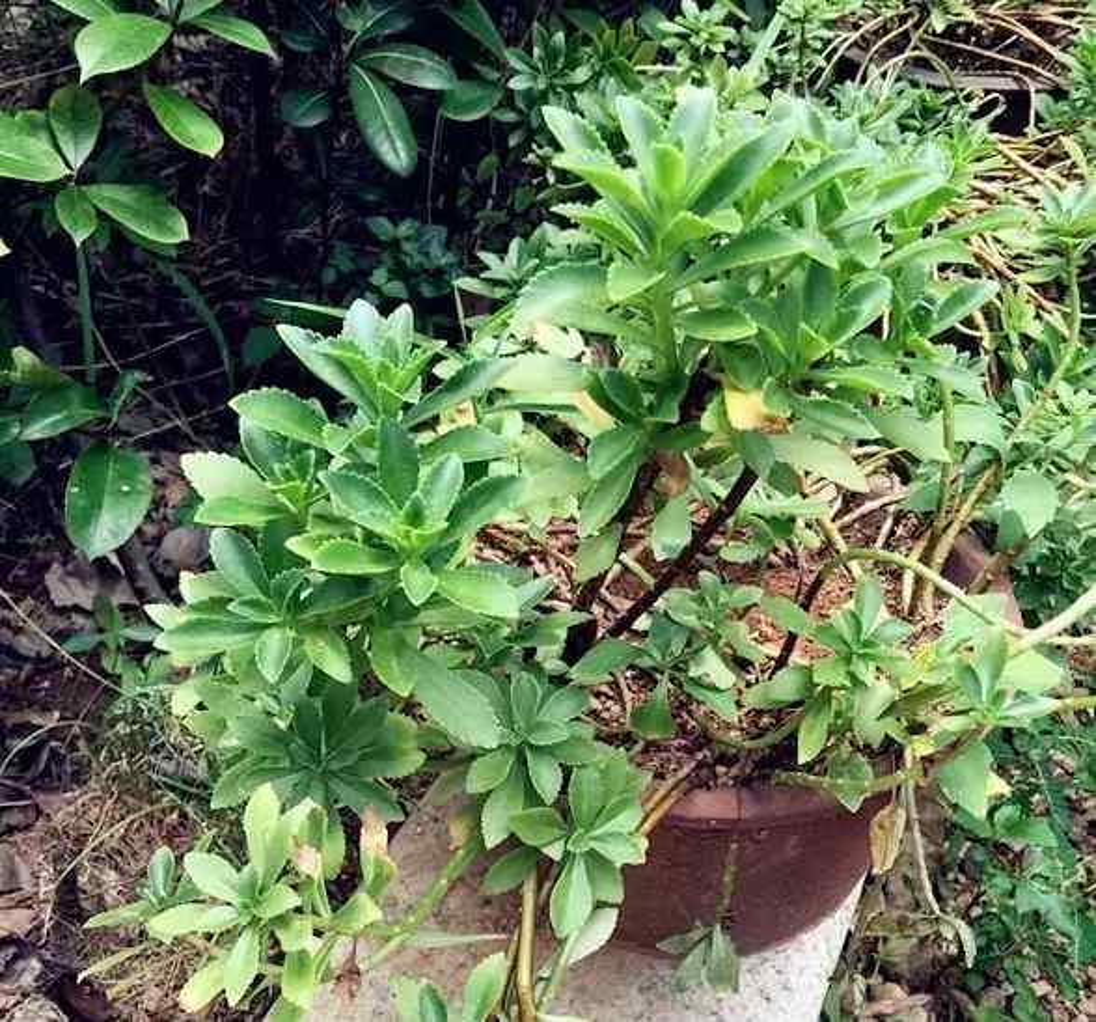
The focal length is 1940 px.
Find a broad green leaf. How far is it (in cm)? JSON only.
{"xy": [750, 252], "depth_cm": 92.2}
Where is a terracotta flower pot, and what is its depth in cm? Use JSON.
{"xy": [761, 847], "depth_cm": 113.9}
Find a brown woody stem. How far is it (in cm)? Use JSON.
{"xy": [688, 552], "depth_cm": 105.8}
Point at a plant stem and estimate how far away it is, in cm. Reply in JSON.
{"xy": [897, 564], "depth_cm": 107.4}
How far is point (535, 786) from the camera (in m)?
1.022
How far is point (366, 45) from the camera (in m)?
1.628
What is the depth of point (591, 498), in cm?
98.2
